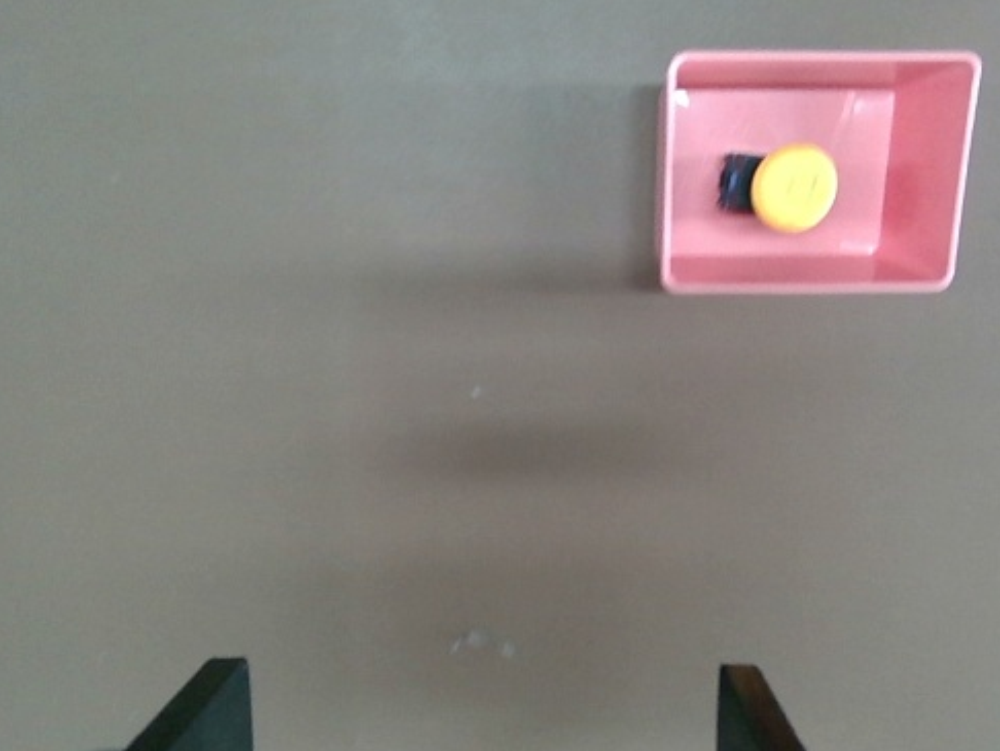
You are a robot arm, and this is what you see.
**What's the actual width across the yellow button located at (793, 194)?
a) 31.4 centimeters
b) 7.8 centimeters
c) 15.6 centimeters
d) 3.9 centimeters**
d

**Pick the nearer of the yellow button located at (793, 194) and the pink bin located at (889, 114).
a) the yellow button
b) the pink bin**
a

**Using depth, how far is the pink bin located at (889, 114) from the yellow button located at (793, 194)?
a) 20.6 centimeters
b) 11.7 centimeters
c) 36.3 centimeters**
b

